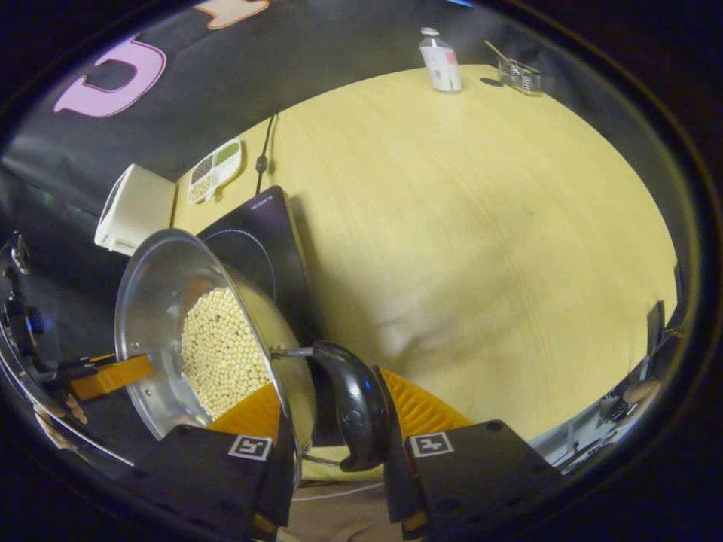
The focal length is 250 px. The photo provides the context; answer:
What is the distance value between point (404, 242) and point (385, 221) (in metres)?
0.037

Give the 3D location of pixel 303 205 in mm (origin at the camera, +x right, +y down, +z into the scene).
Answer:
(-78, -102, 313)

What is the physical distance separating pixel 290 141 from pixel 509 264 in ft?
1.412

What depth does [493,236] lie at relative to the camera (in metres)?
0.225

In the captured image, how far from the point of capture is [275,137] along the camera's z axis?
0.408 m

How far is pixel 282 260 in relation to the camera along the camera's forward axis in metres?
0.226

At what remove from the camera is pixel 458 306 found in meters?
0.214

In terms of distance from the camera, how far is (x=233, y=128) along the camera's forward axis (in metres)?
0.460

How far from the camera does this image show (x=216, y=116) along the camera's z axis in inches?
15.66

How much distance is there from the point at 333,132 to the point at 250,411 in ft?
1.467

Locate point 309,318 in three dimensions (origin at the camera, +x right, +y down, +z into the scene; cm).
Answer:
(-4.5, 4.7, 20.2)

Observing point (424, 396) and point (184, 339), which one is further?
point (184, 339)

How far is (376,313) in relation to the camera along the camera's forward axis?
0.770 feet

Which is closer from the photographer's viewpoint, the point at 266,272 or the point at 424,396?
the point at 424,396

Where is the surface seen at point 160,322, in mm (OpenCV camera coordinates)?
(-233, 68, 203)

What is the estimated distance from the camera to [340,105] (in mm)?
397

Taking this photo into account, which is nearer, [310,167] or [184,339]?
[184,339]

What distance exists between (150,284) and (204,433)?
21.4 cm

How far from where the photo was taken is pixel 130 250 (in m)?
0.298

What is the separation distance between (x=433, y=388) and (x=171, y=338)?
0.300 meters

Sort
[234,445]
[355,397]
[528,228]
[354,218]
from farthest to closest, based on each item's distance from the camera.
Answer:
[354,218]
[528,228]
[355,397]
[234,445]

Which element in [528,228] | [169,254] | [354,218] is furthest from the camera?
[354,218]

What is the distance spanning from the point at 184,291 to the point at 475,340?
29.7cm
